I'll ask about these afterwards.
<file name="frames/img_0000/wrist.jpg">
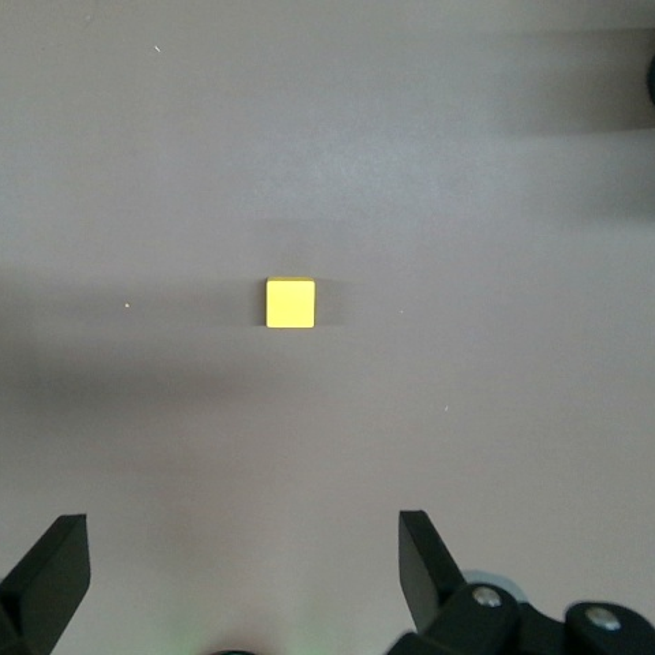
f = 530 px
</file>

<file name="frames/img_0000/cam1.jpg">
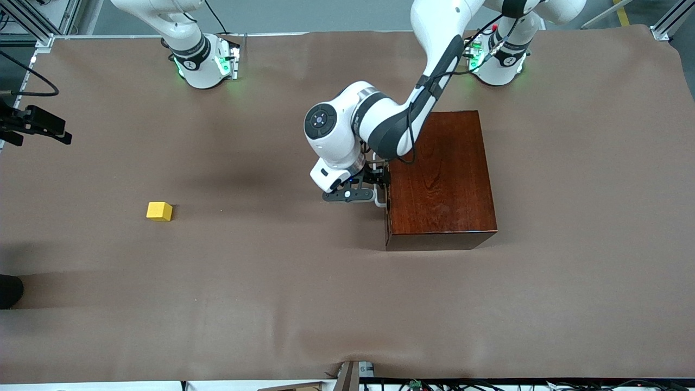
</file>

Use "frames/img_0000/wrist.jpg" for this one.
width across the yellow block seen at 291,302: 5.0 cm.
